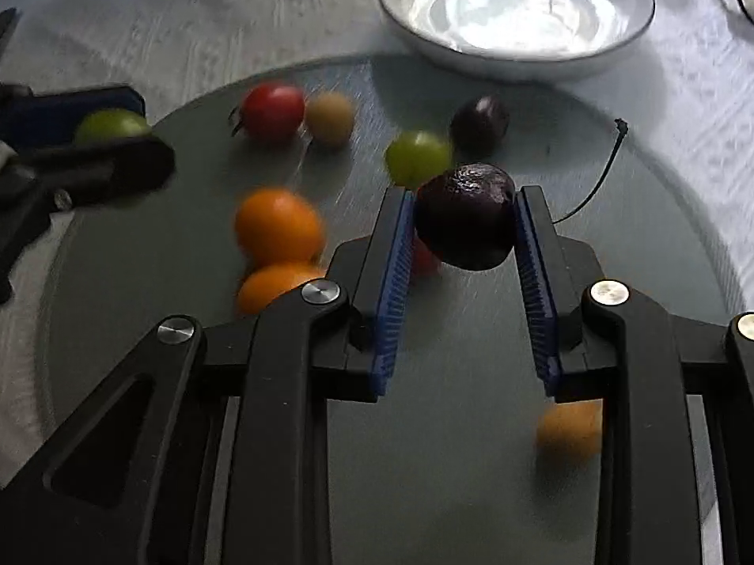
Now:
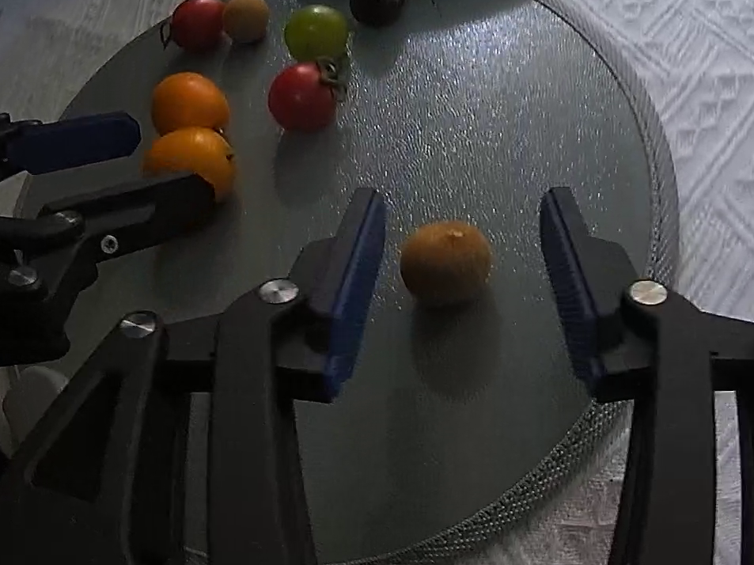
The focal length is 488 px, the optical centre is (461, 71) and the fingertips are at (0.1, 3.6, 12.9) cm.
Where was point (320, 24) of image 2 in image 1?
[425, 155]
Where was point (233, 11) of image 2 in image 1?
[318, 112]
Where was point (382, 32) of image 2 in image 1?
[479, 160]
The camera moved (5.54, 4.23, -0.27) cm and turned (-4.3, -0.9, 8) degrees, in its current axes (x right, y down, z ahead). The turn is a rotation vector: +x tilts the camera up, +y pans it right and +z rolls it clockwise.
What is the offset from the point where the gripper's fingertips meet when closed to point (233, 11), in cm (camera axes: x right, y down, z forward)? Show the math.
Same point in image 1: (318, 112)
Lens distortion: too large to triangulate
Depth ≈ 22.9 cm
Right of the camera ≈ -11.6 cm
Down from the camera ≈ -3.1 cm
Offset = (right, down, depth) - fingertips = (-11.6, -3.1, 22.9) - (0.1, 3.6, 12.9) = (-11.7, -6.7, 10.0) cm
Between the fingers? no
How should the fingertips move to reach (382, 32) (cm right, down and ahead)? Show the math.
Same point in image 1: (479, 160)
Lens distortion: small
Without the rotation = (479, 160) rotated by (4.3, 0.9, -8) degrees = (496, 119)
Disparity in x = 496 - 382 = 114 px
Pixels from centre = 496 - 461 = 35 px
Depth = (focal length * move right - pixels from centre * move ahead) / disparity = (488 * 5.54 - 35 * (-0.27)) / 114 = (2703.52 - (-9.45)) / 114 = 2712.97 / 114 = 23.8 cm
Right of the camera = (x - centre x) * depth / focal length = (382 - 461) * 23.8 / 488 = -3.9 cm
Down from the camera = (y - centre y) * depth / focal length = (32 - 71) * 23.8 / 488 = -1.9 cm
Offset = (right, down, depth) - fingertips = (-3.9, -1.9, 23.8) - (0.1, 3.6, 12.9) = (-4.0, -5.5, 10.9) cm
Between the fingers? no
